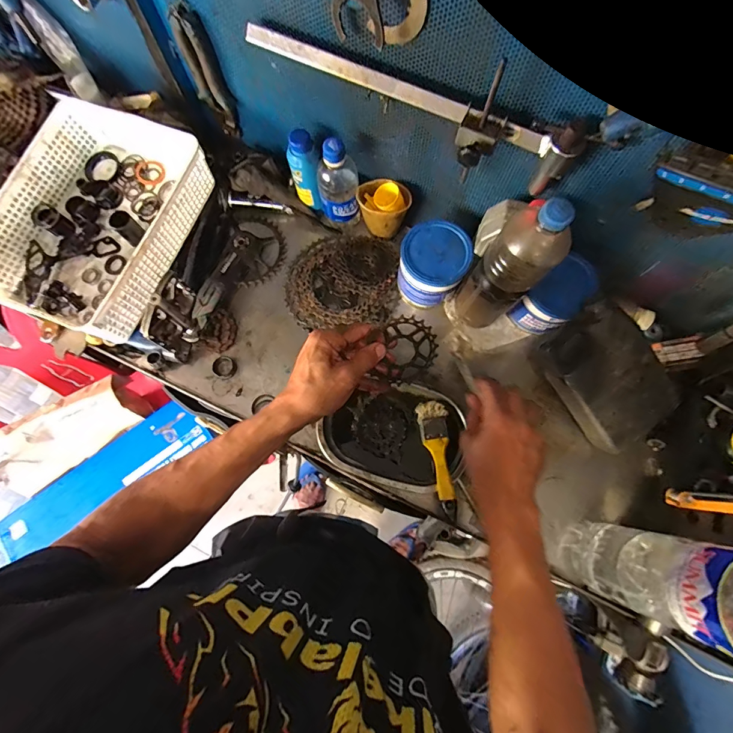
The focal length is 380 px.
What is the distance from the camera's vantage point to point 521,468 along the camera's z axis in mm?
395

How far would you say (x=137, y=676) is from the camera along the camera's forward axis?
0.619ft

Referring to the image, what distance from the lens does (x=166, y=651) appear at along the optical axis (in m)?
0.208

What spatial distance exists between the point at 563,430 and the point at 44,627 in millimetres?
601

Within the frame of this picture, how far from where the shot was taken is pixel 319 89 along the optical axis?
1.665 ft

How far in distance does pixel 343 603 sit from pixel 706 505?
1.517ft

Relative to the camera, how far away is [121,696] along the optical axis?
0.176 m

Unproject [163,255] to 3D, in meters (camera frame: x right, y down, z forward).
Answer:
(-0.305, -0.167, 0.576)

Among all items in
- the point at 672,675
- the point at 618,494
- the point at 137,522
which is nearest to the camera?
the point at 137,522

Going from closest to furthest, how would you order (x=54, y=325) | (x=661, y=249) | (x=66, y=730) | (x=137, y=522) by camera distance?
(x=66, y=730)
(x=137, y=522)
(x=661, y=249)
(x=54, y=325)

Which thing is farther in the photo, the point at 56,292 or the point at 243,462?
the point at 56,292

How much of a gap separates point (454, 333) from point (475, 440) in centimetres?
24.7

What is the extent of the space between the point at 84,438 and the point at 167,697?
0.918 m

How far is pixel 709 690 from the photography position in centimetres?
73.4

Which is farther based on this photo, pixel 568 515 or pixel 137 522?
pixel 568 515

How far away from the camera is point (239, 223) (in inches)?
26.74

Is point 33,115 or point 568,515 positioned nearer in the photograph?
point 568,515

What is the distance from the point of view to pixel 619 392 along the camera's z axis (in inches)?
20.12

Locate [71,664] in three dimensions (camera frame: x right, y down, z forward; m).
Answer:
(-0.143, 0.145, 0.186)

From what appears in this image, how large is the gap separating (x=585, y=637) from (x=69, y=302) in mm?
1380

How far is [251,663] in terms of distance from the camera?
23.0 centimetres

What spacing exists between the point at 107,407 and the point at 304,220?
2.044 feet

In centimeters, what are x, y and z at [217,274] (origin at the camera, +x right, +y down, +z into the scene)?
(-24.3, -14.9, 62.3)
